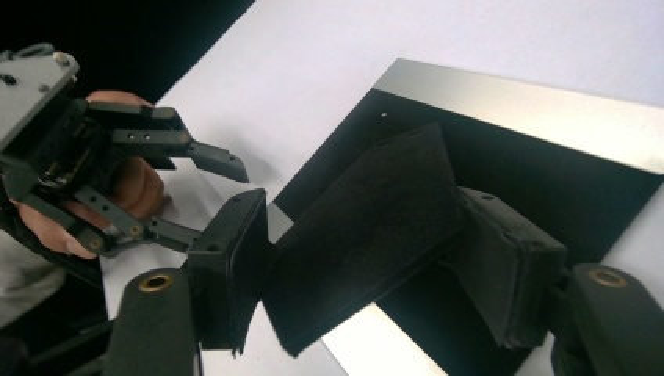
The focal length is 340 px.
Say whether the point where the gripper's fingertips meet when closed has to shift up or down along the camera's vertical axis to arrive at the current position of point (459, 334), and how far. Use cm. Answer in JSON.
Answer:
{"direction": "down", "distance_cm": 4.9}

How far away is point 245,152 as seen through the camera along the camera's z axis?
27.7cm

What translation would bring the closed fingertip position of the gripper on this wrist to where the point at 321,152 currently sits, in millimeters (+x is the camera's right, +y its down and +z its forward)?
(-15, -30, 113)

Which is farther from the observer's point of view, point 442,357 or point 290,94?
point 290,94

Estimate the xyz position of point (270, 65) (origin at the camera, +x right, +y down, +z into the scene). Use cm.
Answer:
(-6.1, -12.2, 33.8)

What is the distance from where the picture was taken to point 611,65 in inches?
6.06

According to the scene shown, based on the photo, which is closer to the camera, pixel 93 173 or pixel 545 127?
pixel 545 127

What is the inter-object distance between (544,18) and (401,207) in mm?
174

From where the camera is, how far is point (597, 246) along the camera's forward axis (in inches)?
4.71

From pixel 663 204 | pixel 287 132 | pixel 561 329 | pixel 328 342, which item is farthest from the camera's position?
pixel 287 132

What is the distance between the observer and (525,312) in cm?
6.9

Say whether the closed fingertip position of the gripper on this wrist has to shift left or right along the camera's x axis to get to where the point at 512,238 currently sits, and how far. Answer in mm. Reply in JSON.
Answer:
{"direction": "right", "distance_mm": 29}

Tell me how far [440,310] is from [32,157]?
0.690 feet

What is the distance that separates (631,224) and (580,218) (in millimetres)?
15

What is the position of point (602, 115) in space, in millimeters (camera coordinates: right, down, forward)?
(115, -31, 144)

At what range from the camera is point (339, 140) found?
223 mm

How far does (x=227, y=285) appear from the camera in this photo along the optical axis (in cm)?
6.8

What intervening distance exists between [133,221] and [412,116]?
0.175 meters

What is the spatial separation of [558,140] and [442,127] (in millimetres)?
55

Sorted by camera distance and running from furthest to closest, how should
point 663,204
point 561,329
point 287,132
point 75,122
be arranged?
point 287,132 > point 75,122 > point 663,204 > point 561,329

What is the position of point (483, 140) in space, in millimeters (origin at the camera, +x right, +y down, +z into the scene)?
(75, -23, 167)

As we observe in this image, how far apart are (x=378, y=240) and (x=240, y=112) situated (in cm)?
26.7

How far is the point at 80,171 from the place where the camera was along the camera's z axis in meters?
0.203

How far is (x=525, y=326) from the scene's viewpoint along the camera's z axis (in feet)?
0.228

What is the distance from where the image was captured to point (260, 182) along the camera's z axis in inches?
9.65

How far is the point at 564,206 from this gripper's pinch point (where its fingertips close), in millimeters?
85

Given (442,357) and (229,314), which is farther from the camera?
(442,357)
